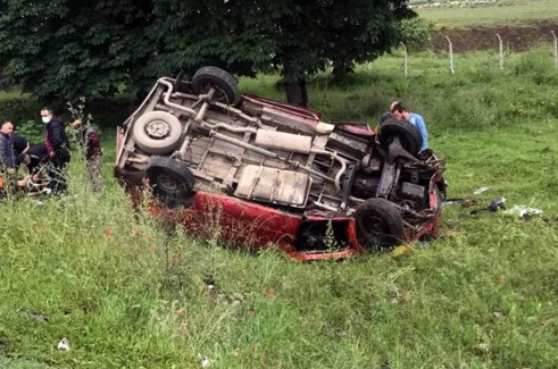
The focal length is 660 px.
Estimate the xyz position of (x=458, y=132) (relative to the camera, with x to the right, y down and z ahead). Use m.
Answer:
(3.66, -1.07, 13.36)

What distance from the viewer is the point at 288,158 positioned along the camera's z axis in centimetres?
839

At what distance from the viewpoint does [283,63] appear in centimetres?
1368

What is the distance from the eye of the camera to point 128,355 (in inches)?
152

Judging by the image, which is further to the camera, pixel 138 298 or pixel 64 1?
pixel 64 1

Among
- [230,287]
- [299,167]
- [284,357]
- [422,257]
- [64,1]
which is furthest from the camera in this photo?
[64,1]

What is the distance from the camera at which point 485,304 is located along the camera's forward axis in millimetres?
5609

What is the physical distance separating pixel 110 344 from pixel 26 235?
2200mm

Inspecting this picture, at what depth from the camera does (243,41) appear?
1300cm

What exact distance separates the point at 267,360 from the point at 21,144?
7134mm

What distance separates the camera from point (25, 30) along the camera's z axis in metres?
15.7

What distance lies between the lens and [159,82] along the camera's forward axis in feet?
30.2

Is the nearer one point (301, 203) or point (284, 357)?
point (284, 357)

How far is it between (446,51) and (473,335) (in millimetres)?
23586

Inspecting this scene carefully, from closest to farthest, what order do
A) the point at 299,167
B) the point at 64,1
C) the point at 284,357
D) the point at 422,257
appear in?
the point at 284,357, the point at 422,257, the point at 299,167, the point at 64,1

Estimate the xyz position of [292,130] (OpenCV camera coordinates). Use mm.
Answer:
(184, -733, 8848)

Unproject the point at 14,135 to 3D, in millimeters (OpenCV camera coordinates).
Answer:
(-3954, -732, 9963)

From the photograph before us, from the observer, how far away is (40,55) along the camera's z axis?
1584 cm

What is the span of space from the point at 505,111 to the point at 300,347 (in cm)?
1069

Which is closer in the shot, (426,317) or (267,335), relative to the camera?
(267,335)

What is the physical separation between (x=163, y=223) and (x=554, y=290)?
393 cm

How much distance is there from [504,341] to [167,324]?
8.24 ft

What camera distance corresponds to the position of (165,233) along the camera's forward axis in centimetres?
622
